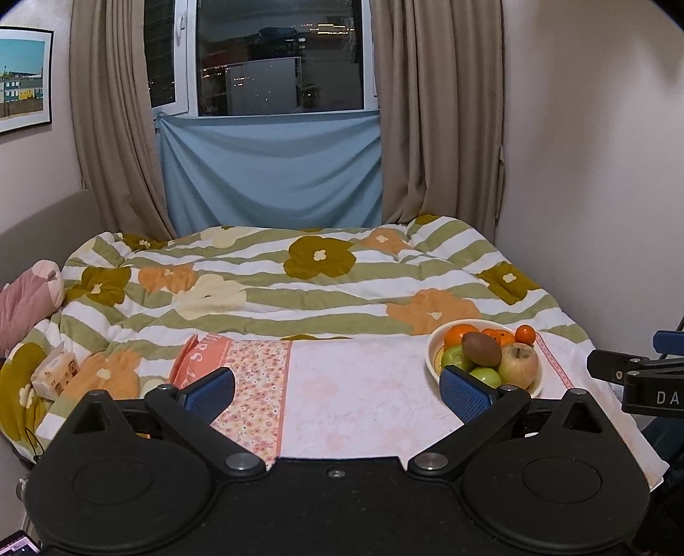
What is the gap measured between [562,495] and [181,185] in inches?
70.82

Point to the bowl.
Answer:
(436, 357)

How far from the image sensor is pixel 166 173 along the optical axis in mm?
1416

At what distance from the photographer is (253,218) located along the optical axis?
1.61 meters

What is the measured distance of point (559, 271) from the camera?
1.09 metres

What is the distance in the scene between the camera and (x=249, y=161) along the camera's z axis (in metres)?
1.47

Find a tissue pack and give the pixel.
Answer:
[54,374]

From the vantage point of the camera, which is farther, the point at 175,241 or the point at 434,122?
the point at 175,241

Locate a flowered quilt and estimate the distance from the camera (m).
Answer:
(299, 278), 1.072 m

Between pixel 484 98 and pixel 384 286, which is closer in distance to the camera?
pixel 384 286

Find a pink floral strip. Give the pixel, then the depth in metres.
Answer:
(252, 385), 0.453 metres

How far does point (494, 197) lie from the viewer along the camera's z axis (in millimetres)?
1443

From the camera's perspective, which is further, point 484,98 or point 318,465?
point 484,98

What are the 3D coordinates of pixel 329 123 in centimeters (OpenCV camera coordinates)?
(-4.0, -86.3, 141.1)

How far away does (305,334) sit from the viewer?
0.86 meters

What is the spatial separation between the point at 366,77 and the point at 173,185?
113.9cm

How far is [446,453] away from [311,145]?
1.62m

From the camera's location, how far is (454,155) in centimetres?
129.7

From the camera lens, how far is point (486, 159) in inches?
53.62

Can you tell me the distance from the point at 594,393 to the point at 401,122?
1262mm

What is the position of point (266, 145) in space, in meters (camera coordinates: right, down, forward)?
(-0.352, -0.763, 1.440)
